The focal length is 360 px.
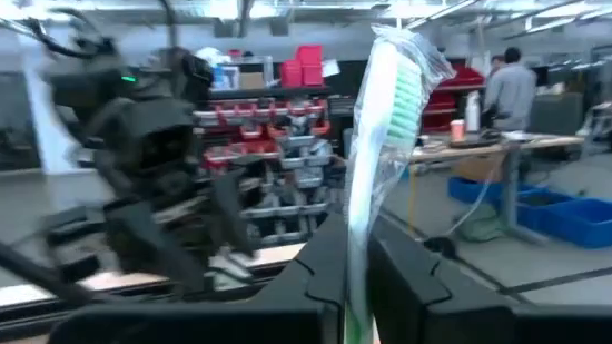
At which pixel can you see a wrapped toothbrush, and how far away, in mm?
[378, 144], 100 mm

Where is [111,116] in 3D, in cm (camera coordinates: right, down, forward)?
(-16.2, -4.7, 30.3)

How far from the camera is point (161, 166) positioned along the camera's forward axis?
0.306m

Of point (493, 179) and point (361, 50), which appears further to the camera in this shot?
point (361, 50)

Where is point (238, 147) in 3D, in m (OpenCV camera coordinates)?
(-0.411, -0.152, 2.219)

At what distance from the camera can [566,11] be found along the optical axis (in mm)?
4580

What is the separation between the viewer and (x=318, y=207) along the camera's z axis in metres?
2.237

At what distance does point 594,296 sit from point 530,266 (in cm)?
42.2

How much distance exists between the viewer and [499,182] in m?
2.973

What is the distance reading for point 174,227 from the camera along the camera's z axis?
1.006ft

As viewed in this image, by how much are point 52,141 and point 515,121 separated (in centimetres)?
510.9

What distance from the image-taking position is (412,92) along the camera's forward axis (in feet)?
0.339

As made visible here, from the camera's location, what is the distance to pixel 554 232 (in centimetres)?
275.0

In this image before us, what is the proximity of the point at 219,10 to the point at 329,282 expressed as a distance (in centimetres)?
506.0

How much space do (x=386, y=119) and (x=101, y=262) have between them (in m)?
0.266

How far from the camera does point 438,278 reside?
65 mm

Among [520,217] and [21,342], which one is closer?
[21,342]

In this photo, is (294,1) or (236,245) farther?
(294,1)
